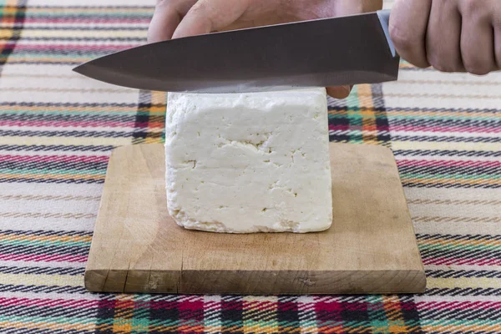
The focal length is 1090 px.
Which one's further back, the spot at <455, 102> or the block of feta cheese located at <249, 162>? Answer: the spot at <455, 102>
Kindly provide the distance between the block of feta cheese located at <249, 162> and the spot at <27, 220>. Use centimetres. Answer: approximately 16.3 centimetres
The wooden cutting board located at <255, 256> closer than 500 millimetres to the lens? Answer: no
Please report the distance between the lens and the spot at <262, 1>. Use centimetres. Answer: approximately 77.5 centimetres
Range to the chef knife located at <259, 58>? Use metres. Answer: approximately 0.682 metres
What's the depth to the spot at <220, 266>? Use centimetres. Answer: approximately 68.7 centimetres
